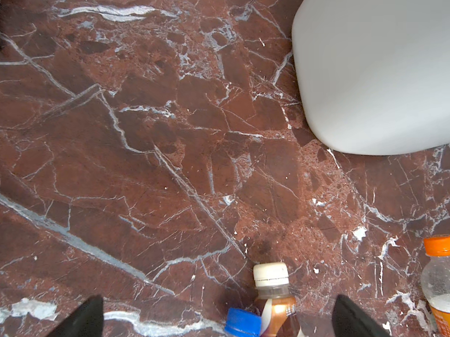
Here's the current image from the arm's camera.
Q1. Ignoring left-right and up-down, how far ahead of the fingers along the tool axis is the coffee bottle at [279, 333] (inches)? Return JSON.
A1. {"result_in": 2.6}

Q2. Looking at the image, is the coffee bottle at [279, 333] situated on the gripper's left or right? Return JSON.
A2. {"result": "right"}

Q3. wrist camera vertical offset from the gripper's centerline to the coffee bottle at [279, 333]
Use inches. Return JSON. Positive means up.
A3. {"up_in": -4.7}

